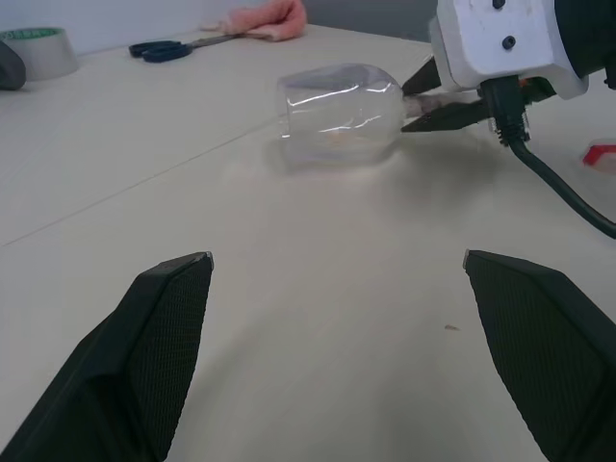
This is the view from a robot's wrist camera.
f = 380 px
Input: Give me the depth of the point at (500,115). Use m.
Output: Approx. 0.176 meters.
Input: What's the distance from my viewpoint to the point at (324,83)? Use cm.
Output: Approx. 25.9 centimeters.
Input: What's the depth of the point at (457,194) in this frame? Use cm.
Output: Approx. 25.4 centimeters.
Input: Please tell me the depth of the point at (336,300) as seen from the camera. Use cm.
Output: Approx. 18.2 centimeters.
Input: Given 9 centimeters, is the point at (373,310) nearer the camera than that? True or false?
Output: False.
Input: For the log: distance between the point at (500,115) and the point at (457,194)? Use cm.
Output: Approx. 8.3 centimeters.
